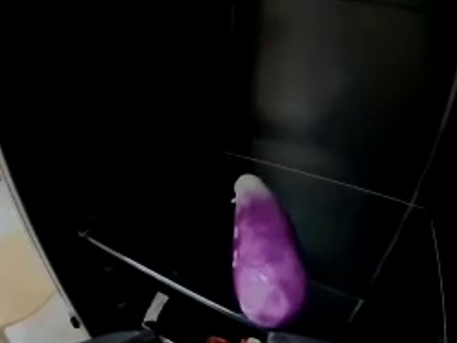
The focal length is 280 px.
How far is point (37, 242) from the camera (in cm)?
21.7
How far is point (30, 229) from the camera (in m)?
0.211
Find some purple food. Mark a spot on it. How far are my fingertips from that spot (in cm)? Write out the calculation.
Where the fingertips would meet: pixel (195, 332), depth ≈ 10.7 cm
Purple food: pixel (269, 260), depth ≈ 15.4 cm
Forward = object depth - fingertip depth = 15.4 - 10.7 = 4.7 cm
Right of the fingertips ≈ 3.9 cm
Down from the fingertips ≈ -1.9 cm
Straight-line distance = √(forward² + right² + down²) = √(4.7² + 3.9² + (-1.9)²) = 6.4 cm
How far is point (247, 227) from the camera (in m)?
0.178
